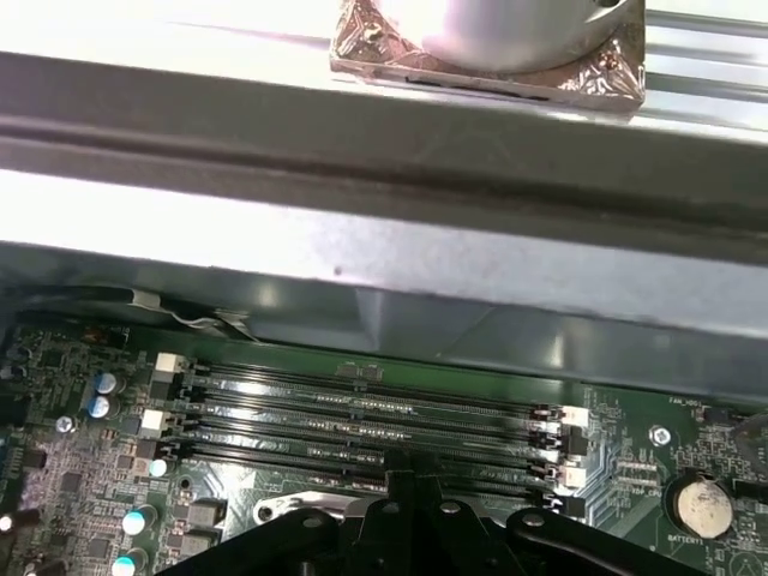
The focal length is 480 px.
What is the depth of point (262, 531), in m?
0.101
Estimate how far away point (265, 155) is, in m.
0.044
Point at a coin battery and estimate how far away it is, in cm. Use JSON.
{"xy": [699, 505], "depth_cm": 17.4}
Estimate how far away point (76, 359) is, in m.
0.190
